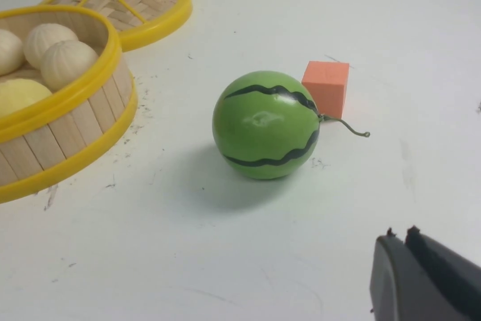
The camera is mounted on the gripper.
Operator: Using the camera axes x right, y down, z forward, what are the x, y, z coordinates of the green ball in cm?
Robot: (1.6, -3.0, 24.8)
